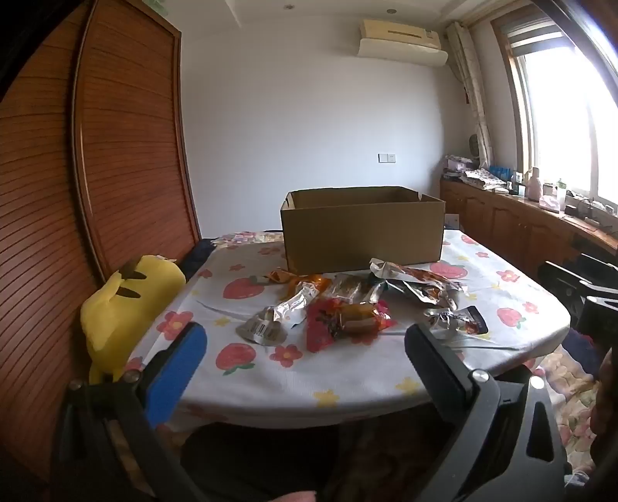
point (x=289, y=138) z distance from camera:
1.94 meters
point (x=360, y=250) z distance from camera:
0.42 meters
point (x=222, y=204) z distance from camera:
2.17 meters
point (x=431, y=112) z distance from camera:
1.79 meters
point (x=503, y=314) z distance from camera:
0.25 meters
